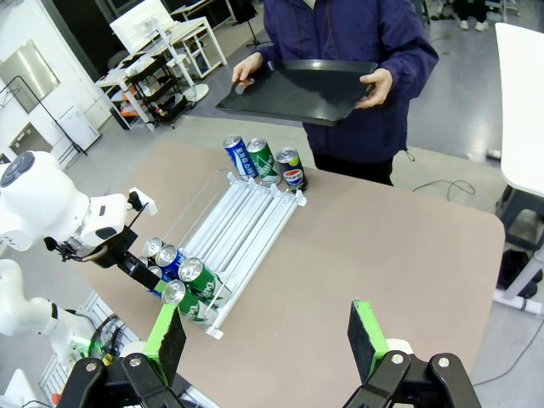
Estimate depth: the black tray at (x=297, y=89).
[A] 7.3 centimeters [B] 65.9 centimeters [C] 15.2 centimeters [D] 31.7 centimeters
[B]
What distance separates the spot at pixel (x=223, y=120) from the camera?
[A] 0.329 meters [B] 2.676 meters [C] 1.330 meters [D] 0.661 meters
[B]
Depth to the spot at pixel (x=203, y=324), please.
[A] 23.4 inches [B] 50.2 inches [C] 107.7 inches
[A]
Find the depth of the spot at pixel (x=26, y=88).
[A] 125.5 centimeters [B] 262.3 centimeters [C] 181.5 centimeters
[B]
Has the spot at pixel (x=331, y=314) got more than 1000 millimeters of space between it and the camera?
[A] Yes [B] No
[B]
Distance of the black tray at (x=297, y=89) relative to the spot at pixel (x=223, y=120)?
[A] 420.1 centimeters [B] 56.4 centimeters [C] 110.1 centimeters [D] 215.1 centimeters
[D]
